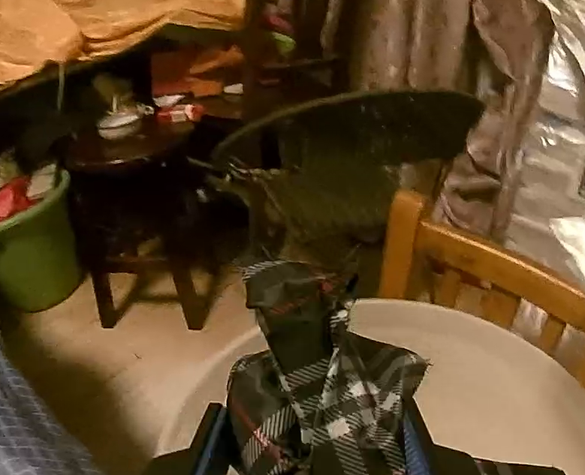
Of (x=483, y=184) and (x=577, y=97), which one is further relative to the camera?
(x=483, y=184)

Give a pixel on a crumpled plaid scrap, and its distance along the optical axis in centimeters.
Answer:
(323, 418), 9.8 centimeters

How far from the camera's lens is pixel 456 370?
11.74 inches

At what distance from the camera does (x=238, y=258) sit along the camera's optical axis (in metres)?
1.311

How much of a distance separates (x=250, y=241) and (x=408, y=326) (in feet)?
3.564

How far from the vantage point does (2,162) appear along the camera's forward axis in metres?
1.011

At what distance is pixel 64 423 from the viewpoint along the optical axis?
84.3 centimetres

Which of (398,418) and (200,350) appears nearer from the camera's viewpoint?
(398,418)

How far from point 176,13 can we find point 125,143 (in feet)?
1.316

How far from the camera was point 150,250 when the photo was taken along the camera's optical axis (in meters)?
1.149

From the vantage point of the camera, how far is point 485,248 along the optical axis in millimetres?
392

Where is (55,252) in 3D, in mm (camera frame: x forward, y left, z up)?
(1094, 619, -21)

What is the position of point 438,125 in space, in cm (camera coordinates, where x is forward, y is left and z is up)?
(71.9, -23.6, 18.9)

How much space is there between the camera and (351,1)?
3.611 ft

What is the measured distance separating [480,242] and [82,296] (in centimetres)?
110.2

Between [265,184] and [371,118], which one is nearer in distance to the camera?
[371,118]

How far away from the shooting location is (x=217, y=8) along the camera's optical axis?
1.063 m

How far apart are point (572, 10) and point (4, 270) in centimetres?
132.6
